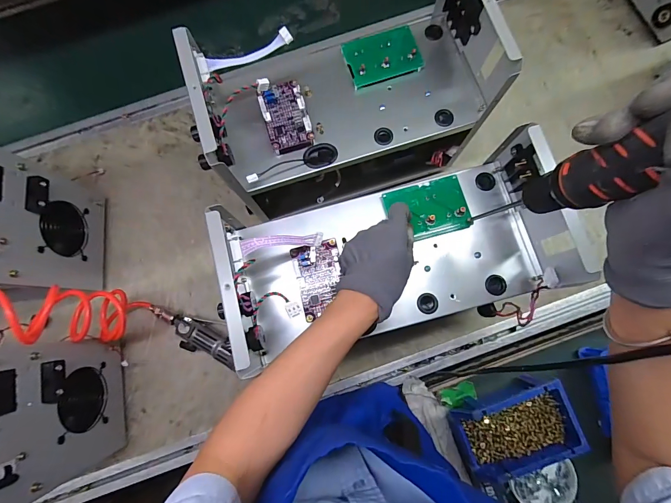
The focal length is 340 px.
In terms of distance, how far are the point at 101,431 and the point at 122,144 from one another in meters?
0.52

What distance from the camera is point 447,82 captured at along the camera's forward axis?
496 millimetres

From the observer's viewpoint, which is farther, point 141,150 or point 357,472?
point 141,150

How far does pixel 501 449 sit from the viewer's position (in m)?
0.50

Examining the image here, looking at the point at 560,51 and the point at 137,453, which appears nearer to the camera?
the point at 137,453

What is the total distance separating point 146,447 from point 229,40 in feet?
2.64

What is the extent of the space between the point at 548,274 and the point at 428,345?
249 mm

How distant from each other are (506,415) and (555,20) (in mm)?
774

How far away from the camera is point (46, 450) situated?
418mm

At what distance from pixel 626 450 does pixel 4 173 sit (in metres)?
0.75

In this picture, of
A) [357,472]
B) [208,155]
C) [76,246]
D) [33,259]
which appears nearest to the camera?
[357,472]

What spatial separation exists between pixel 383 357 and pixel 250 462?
0.33m

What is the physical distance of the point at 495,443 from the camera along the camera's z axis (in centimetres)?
50.2

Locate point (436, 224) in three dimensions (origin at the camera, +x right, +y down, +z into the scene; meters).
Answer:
(0.132, -0.035, 0.440)

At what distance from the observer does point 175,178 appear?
652mm

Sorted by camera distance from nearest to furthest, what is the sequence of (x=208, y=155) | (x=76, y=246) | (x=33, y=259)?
(x=208, y=155), (x=33, y=259), (x=76, y=246)

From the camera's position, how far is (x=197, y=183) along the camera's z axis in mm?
647

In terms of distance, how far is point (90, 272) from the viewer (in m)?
0.58

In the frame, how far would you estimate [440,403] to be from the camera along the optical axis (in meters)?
0.54

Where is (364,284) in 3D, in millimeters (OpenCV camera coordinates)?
(31, 36, 360)

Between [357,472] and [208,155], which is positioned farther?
[208,155]

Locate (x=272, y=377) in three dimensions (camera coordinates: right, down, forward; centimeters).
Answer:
(-6.1, 12.3, 32.6)

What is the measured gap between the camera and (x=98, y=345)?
1.748ft
